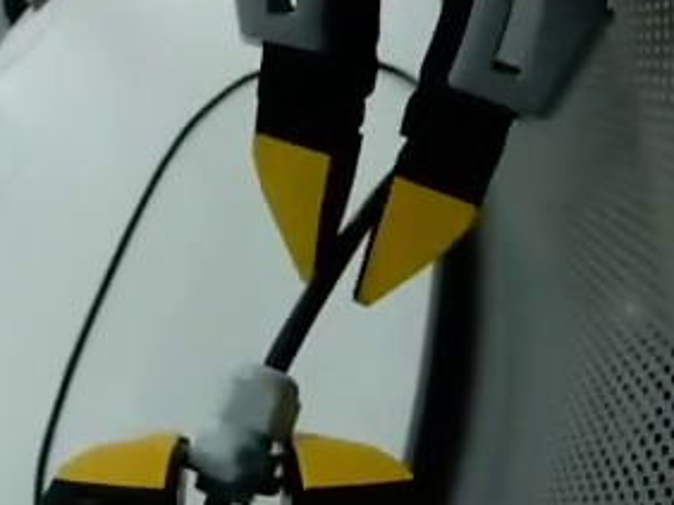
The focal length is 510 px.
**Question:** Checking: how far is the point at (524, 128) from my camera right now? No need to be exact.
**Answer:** Approximately 30 cm

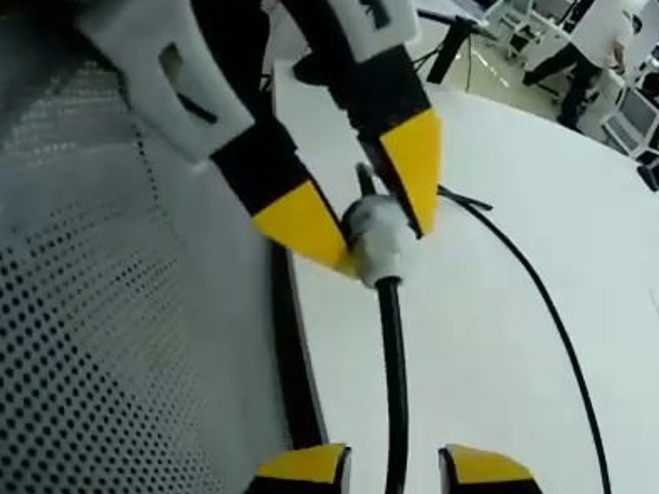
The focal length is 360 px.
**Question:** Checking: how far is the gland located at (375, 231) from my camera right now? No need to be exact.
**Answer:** Approximately 12 cm

